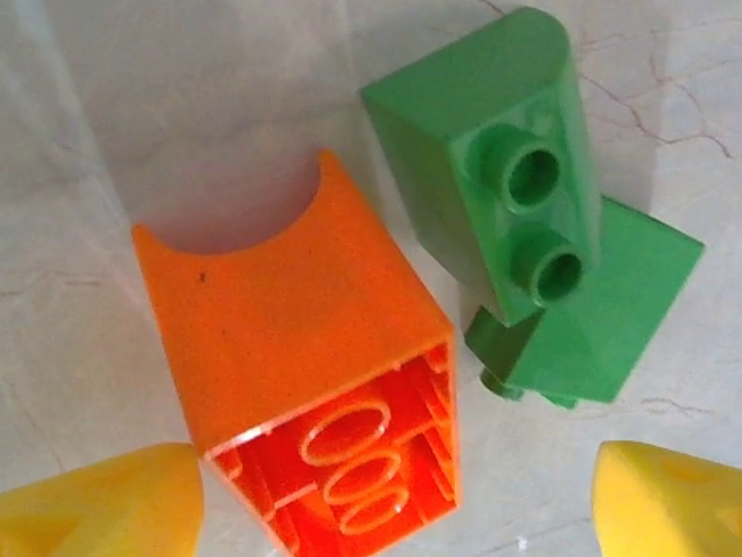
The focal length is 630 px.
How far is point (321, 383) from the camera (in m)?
0.066
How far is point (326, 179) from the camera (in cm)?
9.3
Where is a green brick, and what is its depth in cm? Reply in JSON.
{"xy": [481, 123], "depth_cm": 7.5}
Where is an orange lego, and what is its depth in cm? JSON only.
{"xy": [310, 343], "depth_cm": 6.9}
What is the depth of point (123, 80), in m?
0.083
